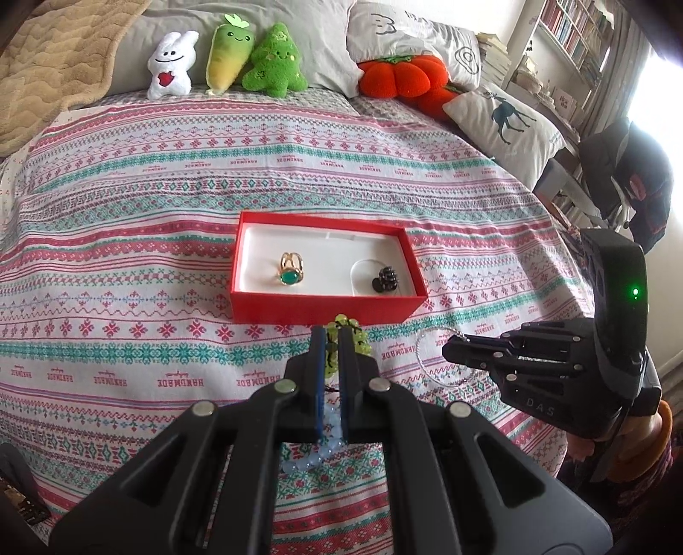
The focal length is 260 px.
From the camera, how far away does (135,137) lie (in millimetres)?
307

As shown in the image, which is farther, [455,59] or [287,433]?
[455,59]

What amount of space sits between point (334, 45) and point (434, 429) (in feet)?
2.864

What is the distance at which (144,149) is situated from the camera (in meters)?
0.306

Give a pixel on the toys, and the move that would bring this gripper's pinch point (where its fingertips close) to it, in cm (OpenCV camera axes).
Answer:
[273,64], offset (-13.1, -50.9, 33.3)

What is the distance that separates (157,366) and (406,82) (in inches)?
35.18

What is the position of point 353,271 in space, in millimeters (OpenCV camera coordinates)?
(23, 2, 262)

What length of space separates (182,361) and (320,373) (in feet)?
0.512

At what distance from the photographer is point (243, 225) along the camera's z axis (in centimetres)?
24.8

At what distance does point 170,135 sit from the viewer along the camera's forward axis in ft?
1.081

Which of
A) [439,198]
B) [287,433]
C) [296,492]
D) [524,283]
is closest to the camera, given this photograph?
[287,433]

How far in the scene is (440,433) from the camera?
0.199 feet

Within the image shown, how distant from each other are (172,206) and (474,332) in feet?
1.313

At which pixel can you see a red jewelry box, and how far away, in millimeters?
[329,305], 220 millimeters

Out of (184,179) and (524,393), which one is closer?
(524,393)

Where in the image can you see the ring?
[291, 270]

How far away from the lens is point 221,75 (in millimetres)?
441

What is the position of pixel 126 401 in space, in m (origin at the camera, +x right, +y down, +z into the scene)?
(-0.171, 0.111, 0.149)

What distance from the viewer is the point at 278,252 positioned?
0.810ft

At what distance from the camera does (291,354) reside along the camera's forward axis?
224 mm

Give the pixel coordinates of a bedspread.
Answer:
(171,205)
